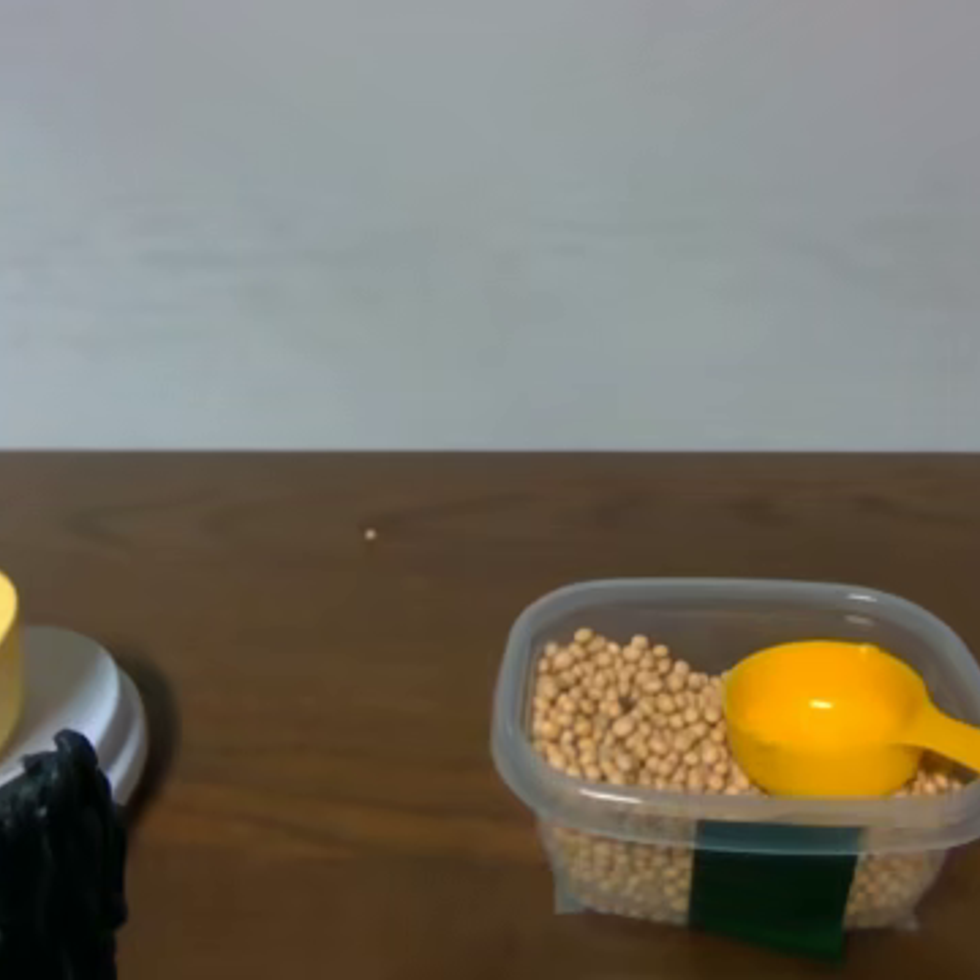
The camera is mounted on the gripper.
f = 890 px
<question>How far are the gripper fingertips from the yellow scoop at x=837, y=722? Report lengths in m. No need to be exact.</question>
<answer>roughly 0.23 metres</answer>
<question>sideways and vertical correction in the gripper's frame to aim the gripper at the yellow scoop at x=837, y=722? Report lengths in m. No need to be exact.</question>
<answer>0.10 metres to the right; 0.12 metres down</answer>
